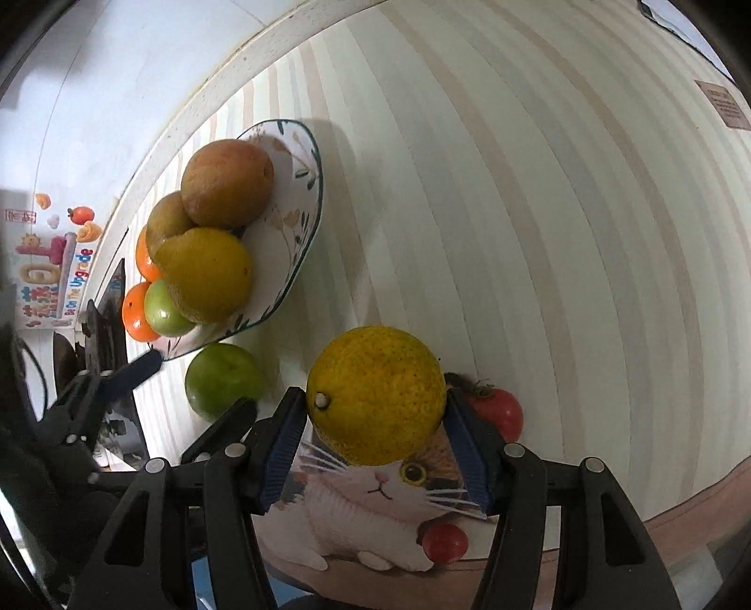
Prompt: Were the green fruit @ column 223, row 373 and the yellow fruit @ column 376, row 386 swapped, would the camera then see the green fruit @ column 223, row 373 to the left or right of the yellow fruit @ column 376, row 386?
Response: right

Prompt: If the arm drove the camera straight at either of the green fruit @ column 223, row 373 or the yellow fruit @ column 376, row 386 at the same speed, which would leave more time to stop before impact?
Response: the green fruit

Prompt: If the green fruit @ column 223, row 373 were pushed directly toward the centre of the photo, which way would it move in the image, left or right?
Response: right

